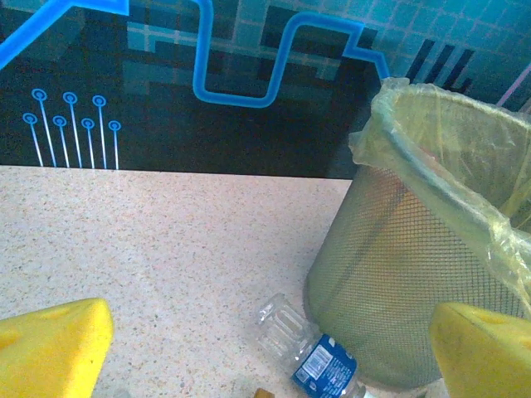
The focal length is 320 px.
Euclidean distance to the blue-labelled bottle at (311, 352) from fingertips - 28.5 cm
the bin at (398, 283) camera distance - 28.3 cm
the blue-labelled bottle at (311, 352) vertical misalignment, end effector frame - down by 22.9 cm
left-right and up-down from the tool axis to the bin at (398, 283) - right by 11.3 cm, then down by 12.2 cm
